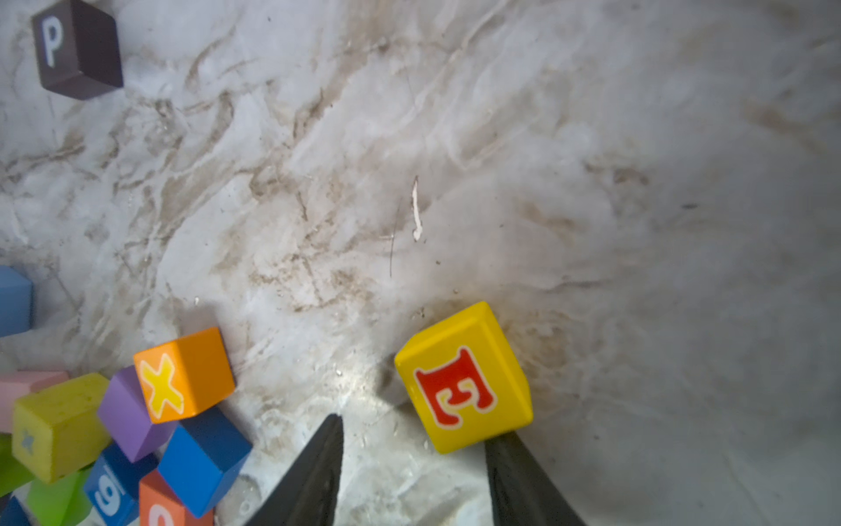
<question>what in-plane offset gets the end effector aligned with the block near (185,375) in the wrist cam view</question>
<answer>Left 0.089 m / up 0.001 m.</answer>
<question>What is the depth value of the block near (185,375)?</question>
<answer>0.113 m.</answer>
